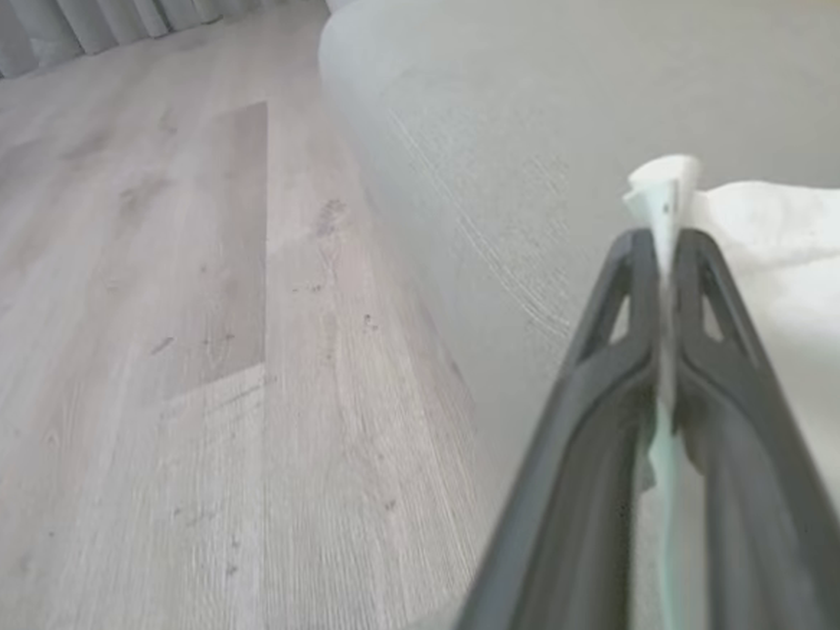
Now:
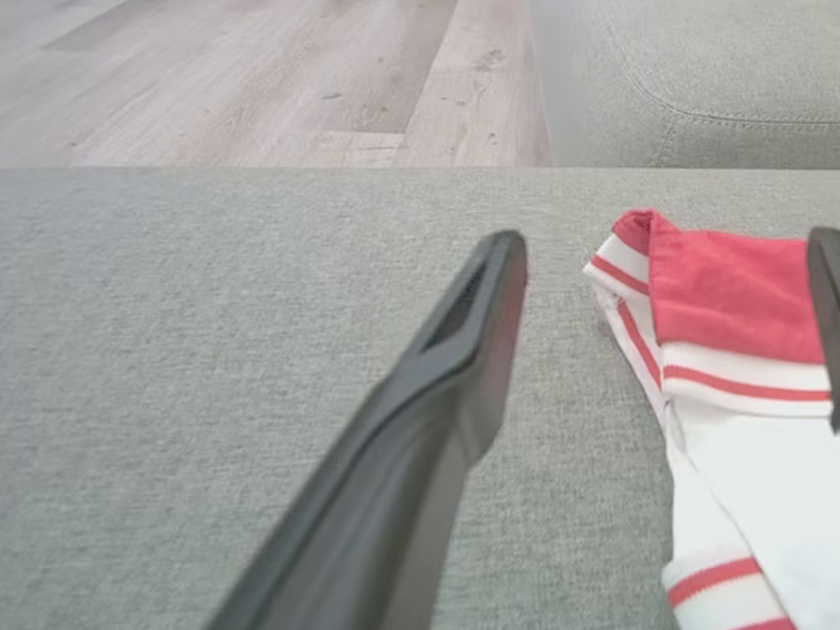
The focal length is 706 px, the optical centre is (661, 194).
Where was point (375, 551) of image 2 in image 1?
on the gripper
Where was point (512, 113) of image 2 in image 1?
[380, 277]
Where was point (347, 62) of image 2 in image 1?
[167, 288]
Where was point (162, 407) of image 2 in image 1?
out of view
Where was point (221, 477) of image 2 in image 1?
out of view
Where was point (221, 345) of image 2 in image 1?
out of view
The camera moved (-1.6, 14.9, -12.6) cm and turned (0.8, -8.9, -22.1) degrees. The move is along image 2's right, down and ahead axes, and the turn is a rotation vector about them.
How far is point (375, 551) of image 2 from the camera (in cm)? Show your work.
In image 1: it moves with the camera, so can't triangulate
Depth by eye ≈ 6.0 cm
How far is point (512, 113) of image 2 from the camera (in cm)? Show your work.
In image 1: (380, 277)
Lens distortion: small
Without the rotation = (380, 277) rotated by (-0.8, 8.9, 22.1) degrees = (486, 196)
Parallax in y = 196 − 113 = 83 px
Pixels from centre = 196 − 194 = 2 px
Depth = (focal length × move down − pixels from centre × move ahead) ÷ parallax = (706 × 14.9 − 2 × (-12.6)) ÷ 83 = (10519.4 − (-25.2)) ÷ 83 = 10544.6 ÷ 83 = 127.0 cm
